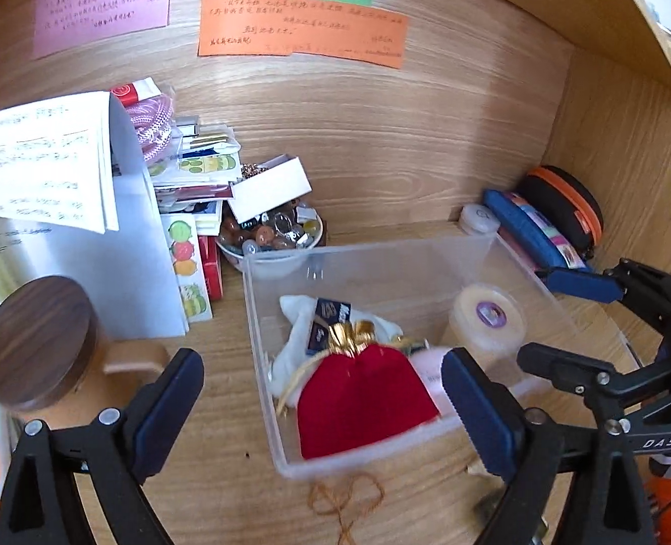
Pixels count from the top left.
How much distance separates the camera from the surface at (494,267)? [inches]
12.1 inches.
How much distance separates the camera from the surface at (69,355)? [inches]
3.9 inches.
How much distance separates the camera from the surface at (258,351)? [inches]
6.7 inches.
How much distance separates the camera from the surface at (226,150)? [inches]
8.8 inches.
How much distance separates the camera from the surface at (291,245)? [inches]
10.9 inches.
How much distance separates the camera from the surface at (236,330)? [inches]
10.5 inches.
